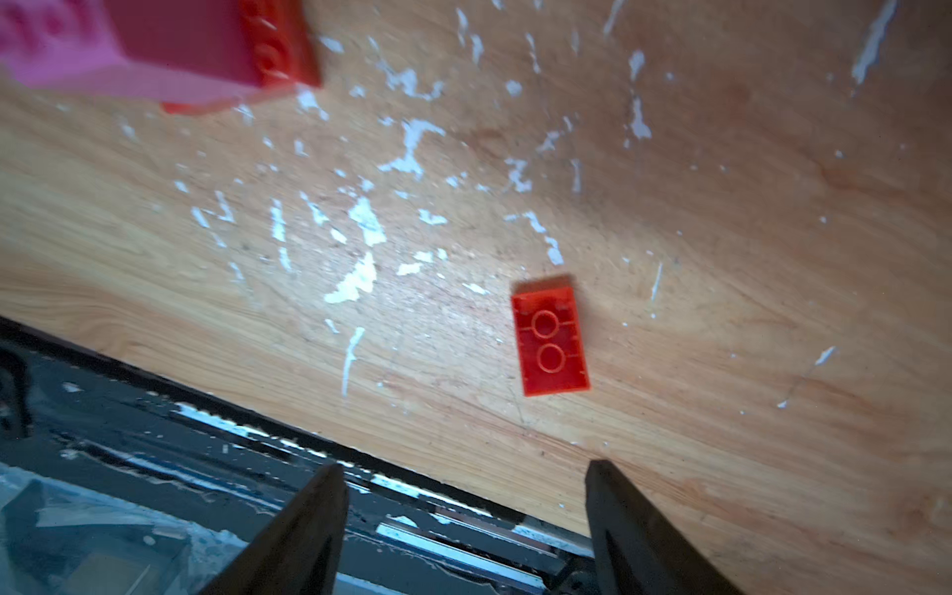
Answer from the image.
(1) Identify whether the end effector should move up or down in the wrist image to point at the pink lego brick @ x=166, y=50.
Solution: up
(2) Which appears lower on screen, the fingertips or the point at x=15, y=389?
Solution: the fingertips
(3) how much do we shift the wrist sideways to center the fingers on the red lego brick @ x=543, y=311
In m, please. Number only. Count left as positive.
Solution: -0.039
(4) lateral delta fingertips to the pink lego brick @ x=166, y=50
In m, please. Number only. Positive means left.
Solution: +0.087
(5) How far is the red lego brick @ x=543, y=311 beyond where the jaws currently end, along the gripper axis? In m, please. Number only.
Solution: 0.087
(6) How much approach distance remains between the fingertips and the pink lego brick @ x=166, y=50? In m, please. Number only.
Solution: 0.051
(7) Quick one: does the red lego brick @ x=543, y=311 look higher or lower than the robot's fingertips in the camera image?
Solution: higher
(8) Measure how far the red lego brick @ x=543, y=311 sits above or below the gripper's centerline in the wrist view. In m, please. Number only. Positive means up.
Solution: +0.002
